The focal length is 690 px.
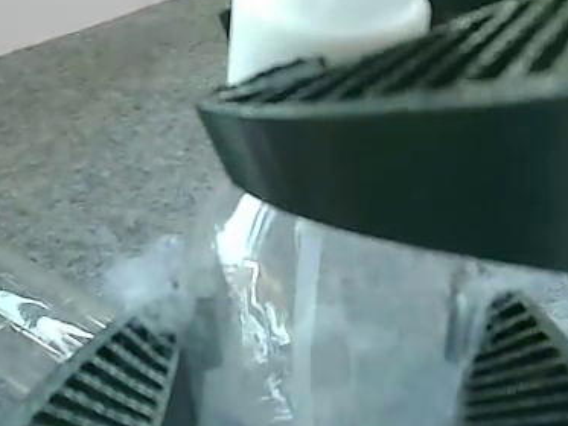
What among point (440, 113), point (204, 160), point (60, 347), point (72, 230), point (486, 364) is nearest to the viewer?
point (440, 113)

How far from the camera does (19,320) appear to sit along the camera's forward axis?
293 mm

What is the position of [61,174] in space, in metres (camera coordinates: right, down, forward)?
(-0.125, -0.022, 0.382)

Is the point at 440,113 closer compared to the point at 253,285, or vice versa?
the point at 440,113

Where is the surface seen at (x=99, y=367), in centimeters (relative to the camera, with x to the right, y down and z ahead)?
(-2.7, 2.3, 10.3)

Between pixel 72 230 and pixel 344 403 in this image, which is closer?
pixel 344 403

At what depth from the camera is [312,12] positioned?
0.288 feet

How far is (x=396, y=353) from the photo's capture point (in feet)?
0.36

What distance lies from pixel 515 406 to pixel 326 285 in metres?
0.03

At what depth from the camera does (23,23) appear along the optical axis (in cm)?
49.1

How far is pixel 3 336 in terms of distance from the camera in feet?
0.94

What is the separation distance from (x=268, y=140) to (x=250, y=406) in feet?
0.20

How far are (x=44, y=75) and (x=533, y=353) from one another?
449 millimetres

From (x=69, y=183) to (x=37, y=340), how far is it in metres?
0.12

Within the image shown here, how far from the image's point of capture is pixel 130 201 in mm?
362

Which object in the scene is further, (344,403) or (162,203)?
(162,203)

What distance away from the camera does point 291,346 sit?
11.1cm

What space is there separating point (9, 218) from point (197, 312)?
26.8cm

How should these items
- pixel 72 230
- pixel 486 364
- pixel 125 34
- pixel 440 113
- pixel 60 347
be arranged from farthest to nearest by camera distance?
pixel 125 34 > pixel 72 230 > pixel 60 347 > pixel 486 364 > pixel 440 113

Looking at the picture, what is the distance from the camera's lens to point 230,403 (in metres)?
0.12

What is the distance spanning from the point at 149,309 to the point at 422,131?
2.73 inches

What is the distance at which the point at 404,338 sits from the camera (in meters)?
0.11

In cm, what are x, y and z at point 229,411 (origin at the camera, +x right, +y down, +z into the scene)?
(-0.9, 3.4, 11.9)
